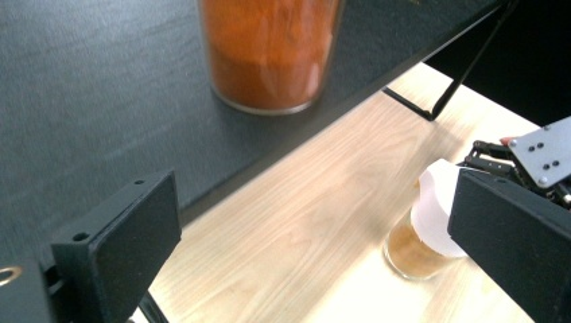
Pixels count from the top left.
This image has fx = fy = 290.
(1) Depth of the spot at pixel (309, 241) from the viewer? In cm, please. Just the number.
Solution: 33.8
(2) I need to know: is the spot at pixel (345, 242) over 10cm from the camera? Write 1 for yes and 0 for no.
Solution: 1
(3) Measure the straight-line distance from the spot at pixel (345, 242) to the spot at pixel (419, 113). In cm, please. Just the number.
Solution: 28.0
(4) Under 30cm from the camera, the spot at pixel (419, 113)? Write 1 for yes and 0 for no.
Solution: 0
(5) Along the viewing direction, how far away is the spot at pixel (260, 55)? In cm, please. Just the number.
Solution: 16.0
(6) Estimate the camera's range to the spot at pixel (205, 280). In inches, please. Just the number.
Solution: 11.8
